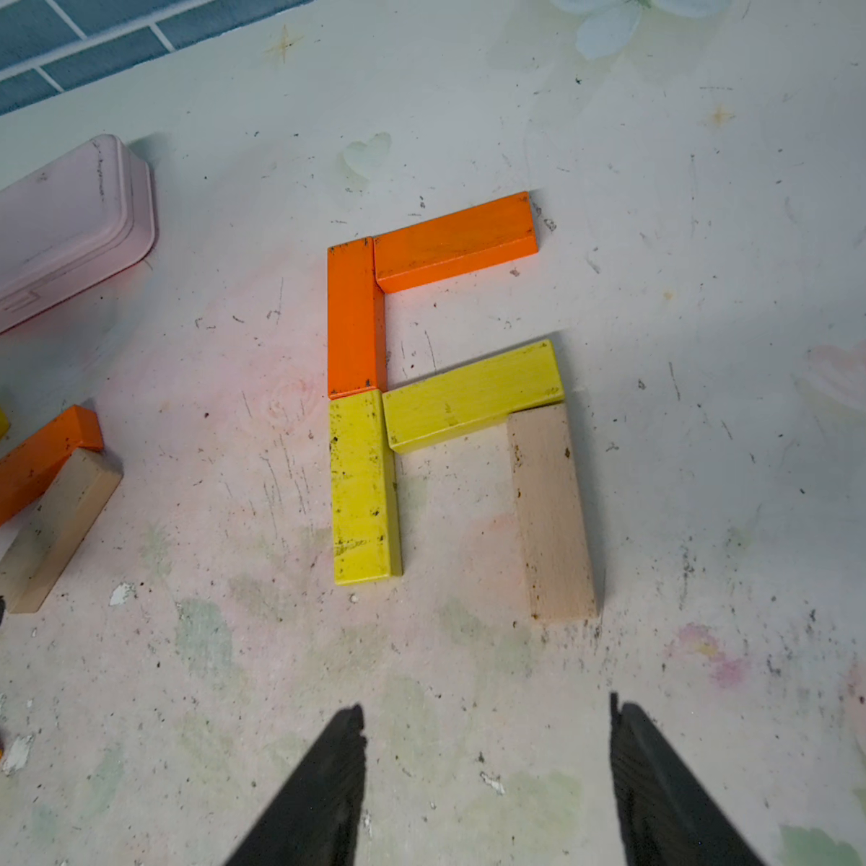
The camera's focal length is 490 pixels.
What's the image-vertical offset of the orange block seen at 485,236 from the gripper's line in the wrist camera?
Up 6.6 cm
does the gripper's pointing line pass within 5 cm of the yellow bar seen at 360,455
No
Tell me whether the jaws would still fall short of the orange block seen at 485,236 once pushed 10 cm along their axis.
Yes
What distance separates the yellow bar seen at 360,455 from the camera?
24.6 cm
